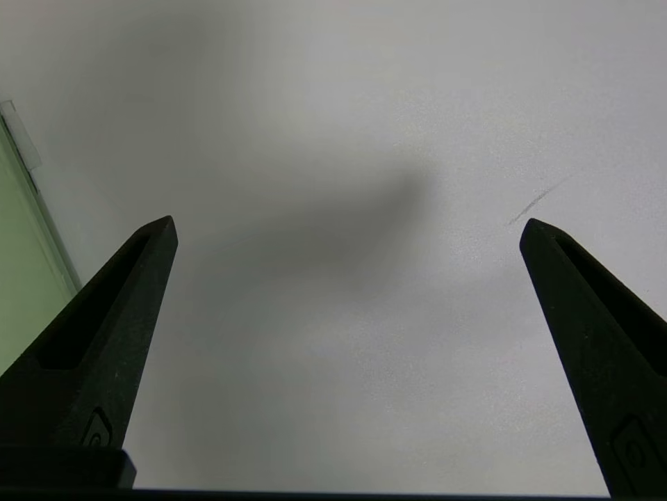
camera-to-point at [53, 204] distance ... 199 mm
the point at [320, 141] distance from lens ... 190 mm
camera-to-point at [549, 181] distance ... 190 mm
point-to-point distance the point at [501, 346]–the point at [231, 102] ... 158 mm
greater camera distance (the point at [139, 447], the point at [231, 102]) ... the point at [139, 447]
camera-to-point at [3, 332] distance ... 208 mm
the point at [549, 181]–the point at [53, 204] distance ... 217 mm
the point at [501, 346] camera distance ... 203 mm
